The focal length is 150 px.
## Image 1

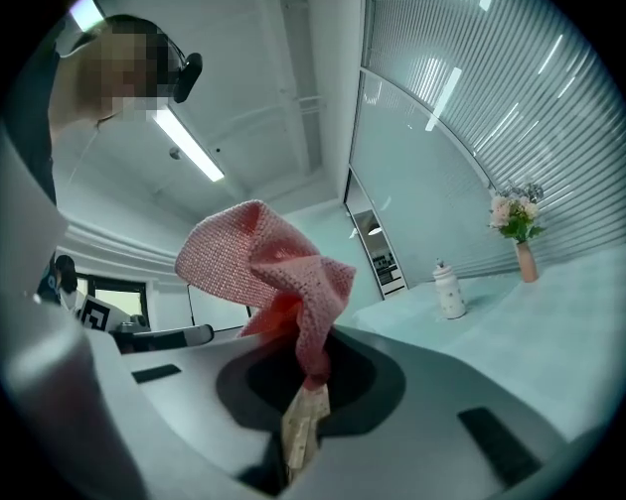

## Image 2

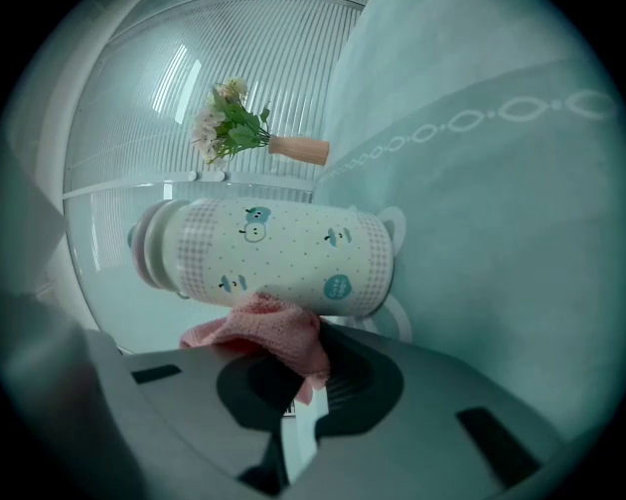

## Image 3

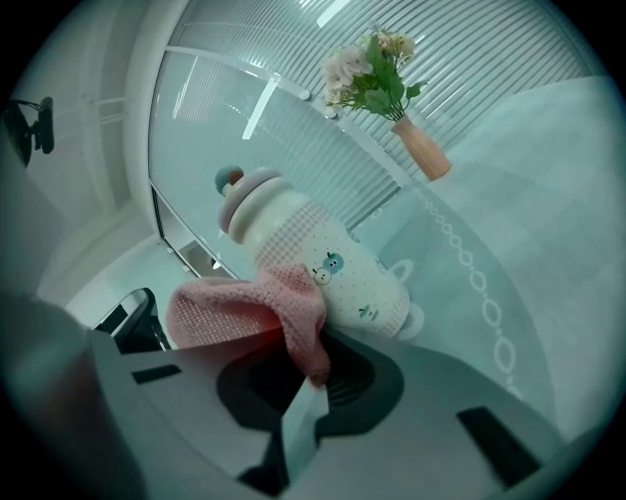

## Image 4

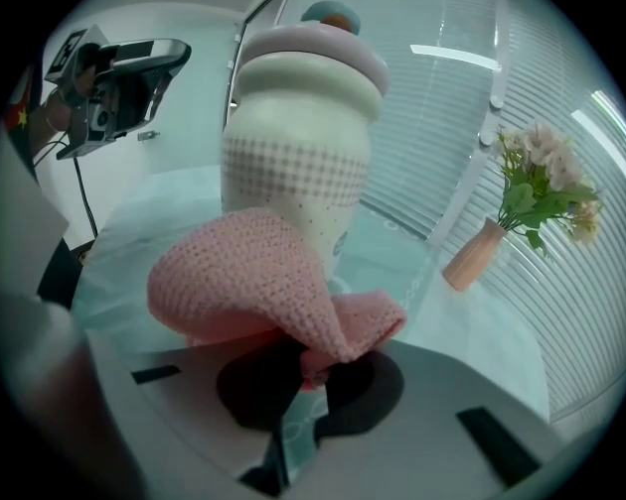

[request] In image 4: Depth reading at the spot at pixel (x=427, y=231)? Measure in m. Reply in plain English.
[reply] Its depth is about 0.34 m.
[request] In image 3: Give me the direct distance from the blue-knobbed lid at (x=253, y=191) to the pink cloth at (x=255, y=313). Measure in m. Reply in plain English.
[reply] That's roughly 0.08 m.
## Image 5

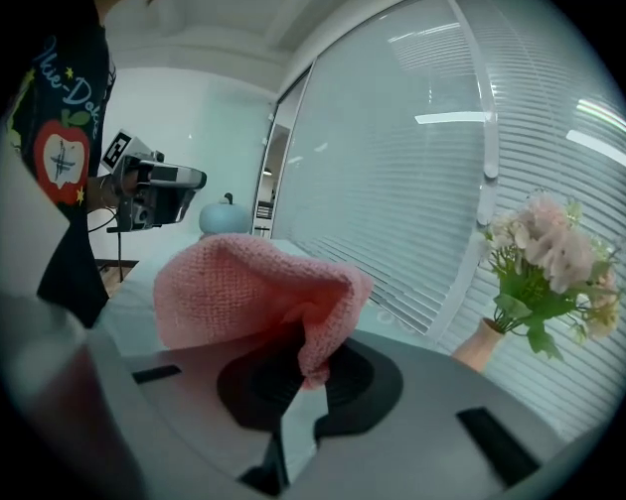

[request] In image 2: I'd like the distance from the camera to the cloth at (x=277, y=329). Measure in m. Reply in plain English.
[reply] Somewhere near 0.07 m.
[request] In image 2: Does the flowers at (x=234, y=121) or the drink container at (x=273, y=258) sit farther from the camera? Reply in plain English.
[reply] Probably the flowers.
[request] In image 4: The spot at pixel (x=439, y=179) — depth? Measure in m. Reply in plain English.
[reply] 0.28 m or so.
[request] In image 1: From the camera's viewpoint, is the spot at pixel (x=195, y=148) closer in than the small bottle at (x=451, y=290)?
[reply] No
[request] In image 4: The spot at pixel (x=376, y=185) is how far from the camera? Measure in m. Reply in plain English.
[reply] Somewhere near 0.41 m.
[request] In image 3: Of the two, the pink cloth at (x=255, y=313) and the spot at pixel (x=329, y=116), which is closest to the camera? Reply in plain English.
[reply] The pink cloth at (x=255, y=313) is nearer the lens.
